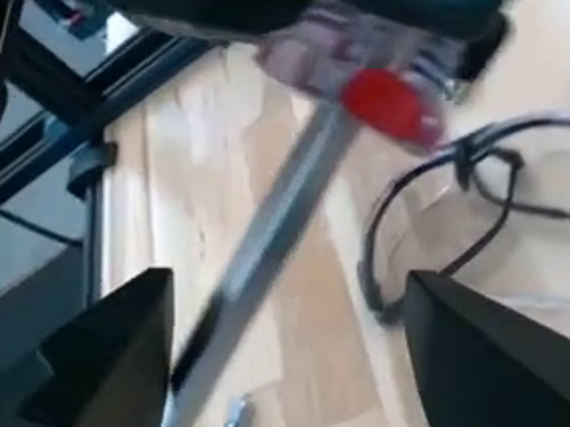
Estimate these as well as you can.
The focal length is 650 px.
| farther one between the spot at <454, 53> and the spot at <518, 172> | The spot at <518, 172> |
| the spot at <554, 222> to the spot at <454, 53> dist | 0.227 m |
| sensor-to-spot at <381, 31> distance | 0.095 m |
